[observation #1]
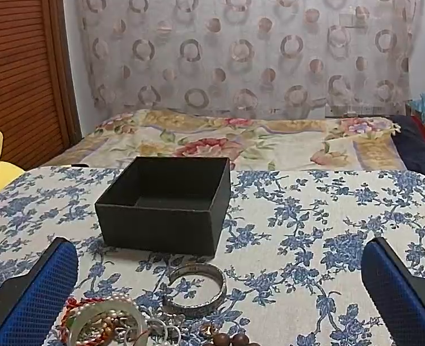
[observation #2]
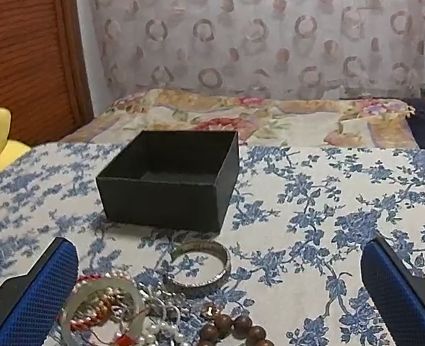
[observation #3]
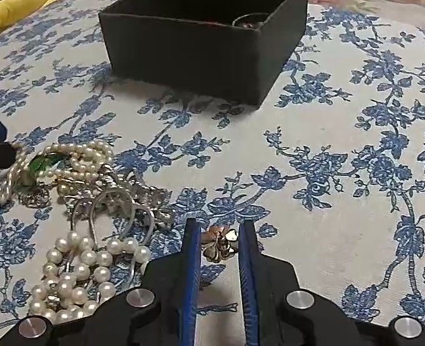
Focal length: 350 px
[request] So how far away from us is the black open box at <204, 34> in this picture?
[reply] That's 0.20 m.
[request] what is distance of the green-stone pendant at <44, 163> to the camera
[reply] Estimated at 0.21 m.
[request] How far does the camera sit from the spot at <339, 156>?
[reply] Looks like 0.19 m.
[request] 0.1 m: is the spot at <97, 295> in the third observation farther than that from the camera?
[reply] yes
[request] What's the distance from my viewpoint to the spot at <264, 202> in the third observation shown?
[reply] It's 0.18 m away.
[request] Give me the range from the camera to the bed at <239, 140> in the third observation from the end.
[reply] Looks like 1.41 m.
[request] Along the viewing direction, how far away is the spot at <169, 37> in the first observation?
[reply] 2.14 m from the camera.
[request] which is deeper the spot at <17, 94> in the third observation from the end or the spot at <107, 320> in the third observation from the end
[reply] The spot at <17, 94> in the third observation from the end lies farther out.
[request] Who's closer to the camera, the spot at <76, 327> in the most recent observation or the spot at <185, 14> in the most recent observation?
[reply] That would be the spot at <76, 327> in the most recent observation.
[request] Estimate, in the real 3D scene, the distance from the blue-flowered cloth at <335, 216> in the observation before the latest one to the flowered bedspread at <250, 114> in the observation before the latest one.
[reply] approx 1.11 m
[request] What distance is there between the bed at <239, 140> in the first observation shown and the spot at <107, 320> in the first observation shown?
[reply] Around 1.18 m.
